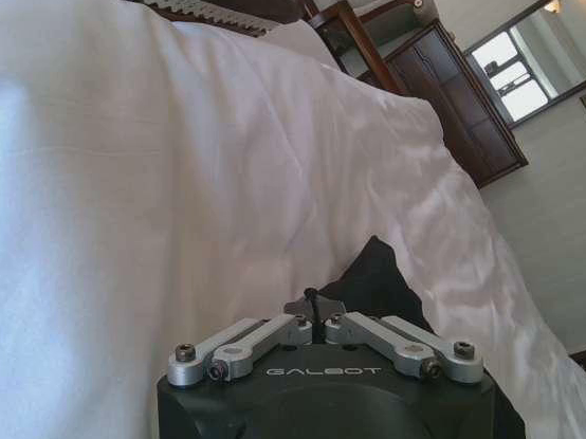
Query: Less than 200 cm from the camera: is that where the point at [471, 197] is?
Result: yes
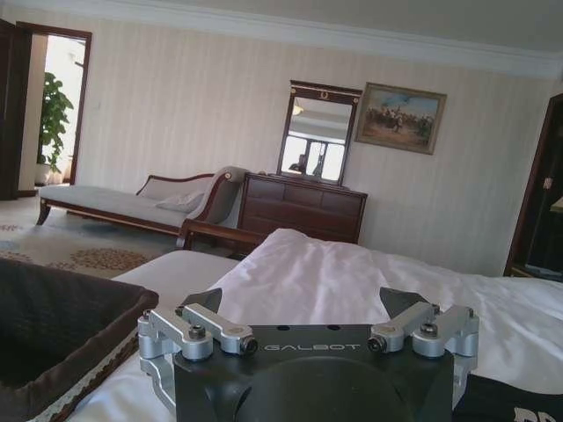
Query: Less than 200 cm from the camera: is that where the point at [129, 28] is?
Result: no
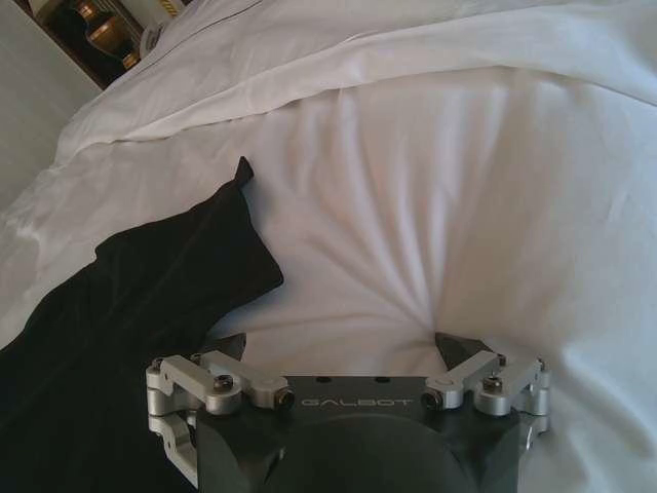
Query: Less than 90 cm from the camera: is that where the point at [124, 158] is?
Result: yes
